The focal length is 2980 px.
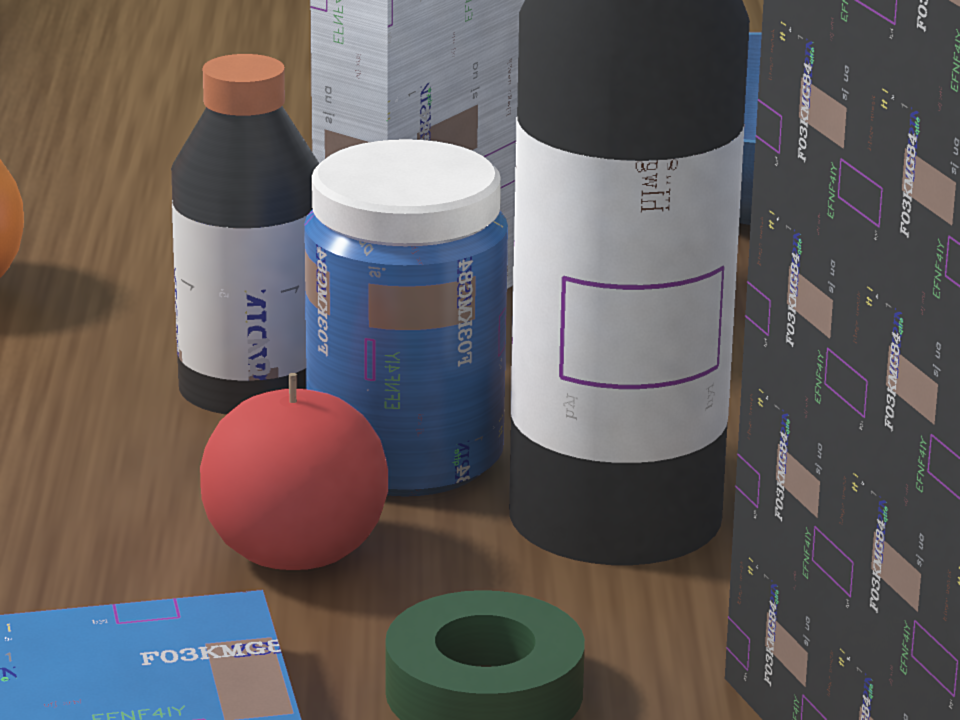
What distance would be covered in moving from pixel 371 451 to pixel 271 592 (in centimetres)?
5.9

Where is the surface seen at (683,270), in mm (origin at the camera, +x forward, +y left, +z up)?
(983, -67, 30)

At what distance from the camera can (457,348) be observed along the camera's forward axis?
1.044m

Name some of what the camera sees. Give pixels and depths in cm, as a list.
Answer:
- bottle (241,238): 109.5 cm

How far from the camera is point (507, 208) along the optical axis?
121.7 cm

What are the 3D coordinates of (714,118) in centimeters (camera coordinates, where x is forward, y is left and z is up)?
(96.6, -7.6, 7.8)

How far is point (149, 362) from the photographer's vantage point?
1167 millimetres

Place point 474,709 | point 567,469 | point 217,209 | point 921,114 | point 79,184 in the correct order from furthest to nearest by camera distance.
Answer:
point 79,184 > point 217,209 > point 567,469 > point 474,709 > point 921,114

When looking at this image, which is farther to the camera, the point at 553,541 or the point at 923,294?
the point at 553,541

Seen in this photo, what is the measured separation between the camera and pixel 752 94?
136.6 centimetres

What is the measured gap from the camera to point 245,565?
1.023 metres

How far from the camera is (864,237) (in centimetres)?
82.6

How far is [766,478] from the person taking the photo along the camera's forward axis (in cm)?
90.8

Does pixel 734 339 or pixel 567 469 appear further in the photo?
pixel 734 339

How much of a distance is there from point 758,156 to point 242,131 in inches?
10.67

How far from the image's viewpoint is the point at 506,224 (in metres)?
1.057

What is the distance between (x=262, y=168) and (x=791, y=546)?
0.287 meters

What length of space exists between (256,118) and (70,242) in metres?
0.208
